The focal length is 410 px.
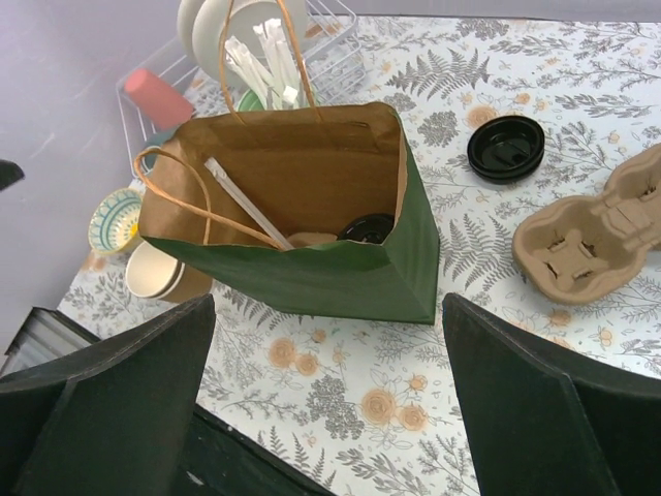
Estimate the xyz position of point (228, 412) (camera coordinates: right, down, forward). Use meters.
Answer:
(-0.137, 0.215, 0.542)

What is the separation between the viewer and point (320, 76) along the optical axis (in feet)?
2.33

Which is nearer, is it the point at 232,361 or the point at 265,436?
the point at 265,436

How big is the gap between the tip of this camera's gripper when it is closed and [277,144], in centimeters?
25.3

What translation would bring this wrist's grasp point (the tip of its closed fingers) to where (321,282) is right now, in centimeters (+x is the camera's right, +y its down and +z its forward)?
(-0.6, 0.6, 19.2)

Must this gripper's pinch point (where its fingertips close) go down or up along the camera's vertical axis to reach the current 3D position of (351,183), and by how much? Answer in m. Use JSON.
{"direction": "up", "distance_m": 0.088}

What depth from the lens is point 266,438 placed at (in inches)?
20.13

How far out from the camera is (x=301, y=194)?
44.3cm

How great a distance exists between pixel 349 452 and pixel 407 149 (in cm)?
35.8

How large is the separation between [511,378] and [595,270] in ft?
1.35

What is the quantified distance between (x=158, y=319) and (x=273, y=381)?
1.469 feet

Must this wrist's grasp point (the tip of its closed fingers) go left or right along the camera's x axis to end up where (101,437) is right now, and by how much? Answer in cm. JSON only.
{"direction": "left", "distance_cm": 4.3}

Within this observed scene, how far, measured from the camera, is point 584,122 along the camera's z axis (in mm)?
513

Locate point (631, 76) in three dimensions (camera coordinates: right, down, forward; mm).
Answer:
(384, -224, 512)

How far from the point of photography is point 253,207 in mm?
448

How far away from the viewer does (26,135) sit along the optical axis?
66.2 centimetres

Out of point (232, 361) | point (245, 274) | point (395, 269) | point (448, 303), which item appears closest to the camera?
point (448, 303)

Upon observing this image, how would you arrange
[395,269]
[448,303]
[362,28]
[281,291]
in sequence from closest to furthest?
[448,303] → [395,269] → [281,291] → [362,28]

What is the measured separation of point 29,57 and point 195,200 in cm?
50.1

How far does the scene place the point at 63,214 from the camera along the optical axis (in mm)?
745

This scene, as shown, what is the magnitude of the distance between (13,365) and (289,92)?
2.330 feet

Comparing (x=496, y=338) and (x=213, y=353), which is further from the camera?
(x=213, y=353)

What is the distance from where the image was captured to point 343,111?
12.13 inches

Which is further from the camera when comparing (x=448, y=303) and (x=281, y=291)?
(x=281, y=291)

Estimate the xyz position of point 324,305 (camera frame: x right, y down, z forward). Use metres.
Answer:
(-0.007, 0.059, 0.454)

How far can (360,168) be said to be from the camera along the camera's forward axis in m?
0.38

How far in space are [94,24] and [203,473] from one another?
75.2 cm
